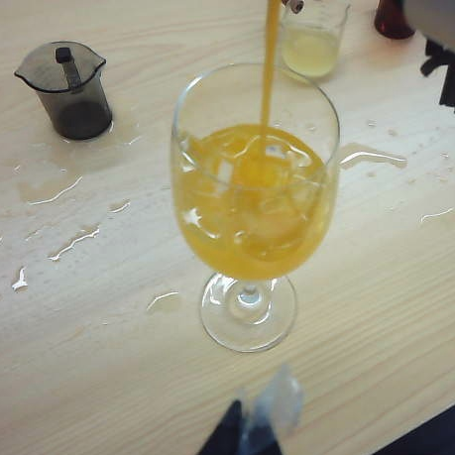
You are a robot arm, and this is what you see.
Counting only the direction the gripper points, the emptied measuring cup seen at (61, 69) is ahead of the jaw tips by 34 cm.
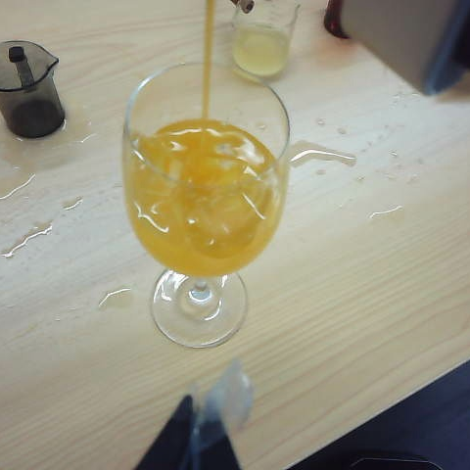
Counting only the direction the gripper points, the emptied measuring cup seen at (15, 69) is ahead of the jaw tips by 34 cm.
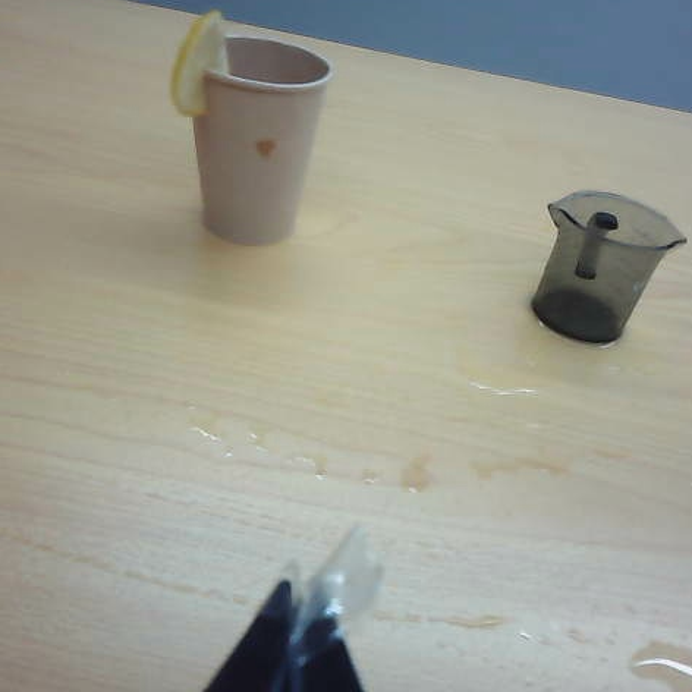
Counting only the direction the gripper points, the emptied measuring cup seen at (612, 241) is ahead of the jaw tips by 24 cm.
